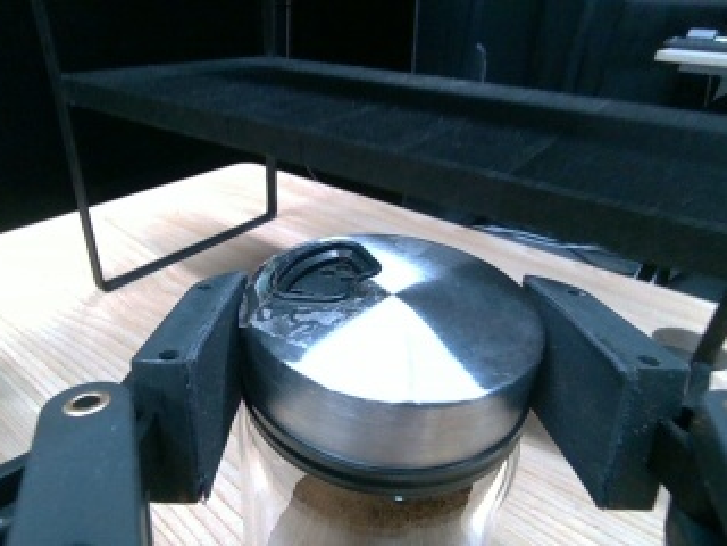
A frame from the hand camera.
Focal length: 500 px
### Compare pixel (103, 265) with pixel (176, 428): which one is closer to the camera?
pixel (176, 428)

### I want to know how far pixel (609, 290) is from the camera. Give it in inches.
13.1 inches

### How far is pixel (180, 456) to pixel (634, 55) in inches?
71.3 inches

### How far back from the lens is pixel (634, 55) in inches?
59.9 inches

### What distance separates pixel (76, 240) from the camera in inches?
14.2 inches

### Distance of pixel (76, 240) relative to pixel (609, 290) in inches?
15.0 inches

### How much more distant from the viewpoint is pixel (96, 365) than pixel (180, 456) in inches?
7.0 inches

